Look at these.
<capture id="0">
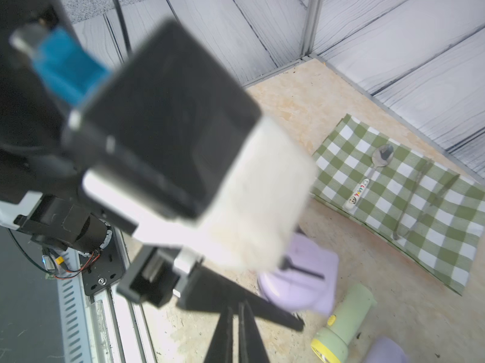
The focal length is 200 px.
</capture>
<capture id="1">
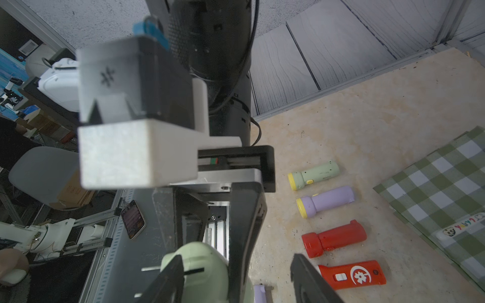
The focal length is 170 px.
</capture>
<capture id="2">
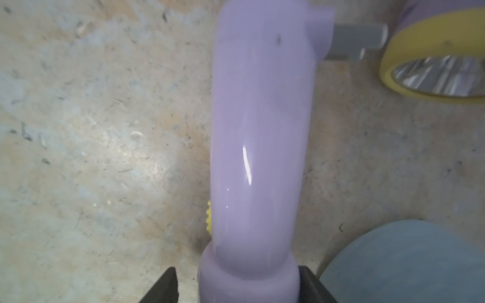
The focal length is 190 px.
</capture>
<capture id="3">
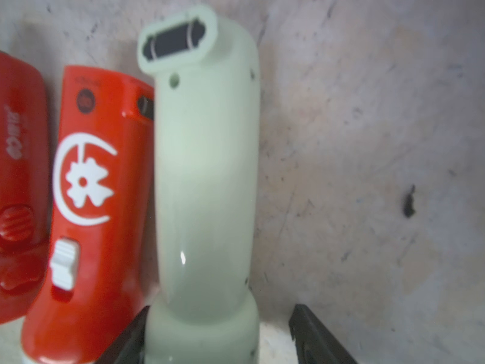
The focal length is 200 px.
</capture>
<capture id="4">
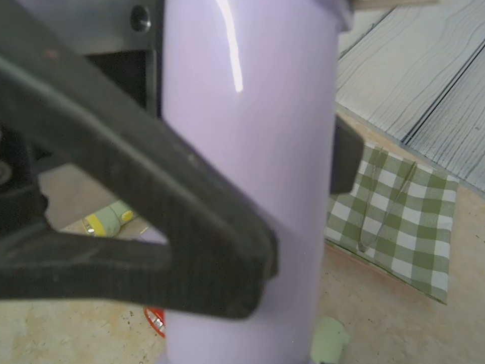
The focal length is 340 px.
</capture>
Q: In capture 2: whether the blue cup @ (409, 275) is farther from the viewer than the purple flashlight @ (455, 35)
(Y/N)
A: Y
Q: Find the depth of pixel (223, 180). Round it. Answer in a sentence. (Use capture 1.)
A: Measured from the camera, pixel (223, 180) is 0.12 m away.
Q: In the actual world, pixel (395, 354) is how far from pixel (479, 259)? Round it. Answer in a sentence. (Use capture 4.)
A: Going straight from pixel (395, 354) to pixel (479, 259) covers 0.19 m.
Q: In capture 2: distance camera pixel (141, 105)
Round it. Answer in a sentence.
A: Pixel (141, 105) sits 0.08 m from the camera.
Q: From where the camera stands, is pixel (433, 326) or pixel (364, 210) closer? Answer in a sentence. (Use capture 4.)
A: In the depth comparison of pixel (433, 326) and pixel (364, 210), the closer one is pixel (433, 326).
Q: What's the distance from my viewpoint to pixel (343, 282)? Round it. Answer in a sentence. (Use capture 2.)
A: Along the camera's viewing axis, pixel (343, 282) is 0.10 m out.
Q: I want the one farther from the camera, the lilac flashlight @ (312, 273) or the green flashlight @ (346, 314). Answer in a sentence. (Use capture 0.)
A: Looking at the lilac flashlight @ (312, 273) and the green flashlight @ (346, 314), the one further back is the green flashlight.
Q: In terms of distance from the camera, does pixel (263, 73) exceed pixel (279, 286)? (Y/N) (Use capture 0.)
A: Y
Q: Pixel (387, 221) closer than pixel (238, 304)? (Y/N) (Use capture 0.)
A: N
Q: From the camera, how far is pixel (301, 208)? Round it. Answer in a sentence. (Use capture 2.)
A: The depth of pixel (301, 208) is 0.10 m.
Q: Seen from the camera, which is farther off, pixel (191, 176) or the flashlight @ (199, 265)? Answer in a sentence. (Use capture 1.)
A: Of pixel (191, 176) and the flashlight @ (199, 265), the camera is farther from the flashlight @ (199, 265).
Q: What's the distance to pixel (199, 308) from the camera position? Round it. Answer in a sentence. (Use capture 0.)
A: Measured from the camera, pixel (199, 308) is 0.10 m away.
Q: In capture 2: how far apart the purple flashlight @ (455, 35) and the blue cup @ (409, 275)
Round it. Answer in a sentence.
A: Measured point to point, the purple flashlight @ (455, 35) and the blue cup @ (409, 275) are 0.09 m apart.
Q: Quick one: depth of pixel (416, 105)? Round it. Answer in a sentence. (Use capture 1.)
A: From the lens, pixel (416, 105) is about 0.43 m away.
